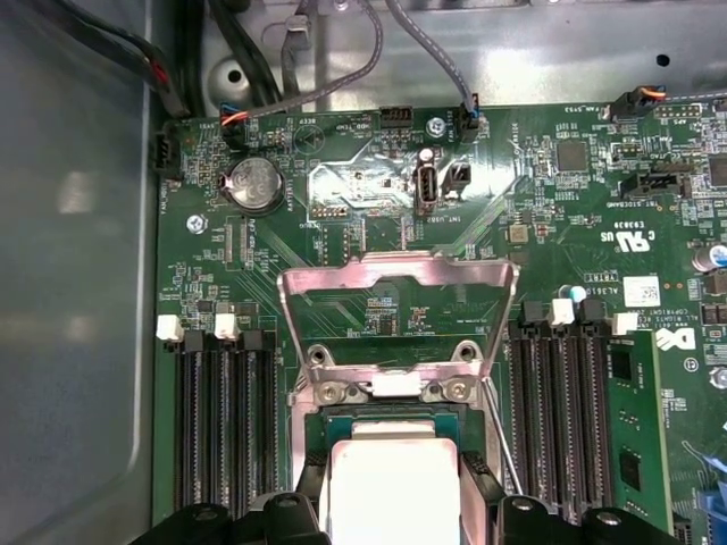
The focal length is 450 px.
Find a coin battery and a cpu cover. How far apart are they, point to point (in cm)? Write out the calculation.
Coin battery: at (256, 183), depth ≈ 17.0 cm
Cpu cover: at (398, 298), depth ≈ 16.9 cm
Difference in the image plane ≈ 6.9 cm
Depth difference = 17.0 − 16.9 = 0.1 cm
Total distance = √(difference in the image plane² + depth difference²) = √(6.9² + 0.1²) = 6.9 cm
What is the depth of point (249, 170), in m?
0.17
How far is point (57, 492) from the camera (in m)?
0.12
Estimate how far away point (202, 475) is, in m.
0.16
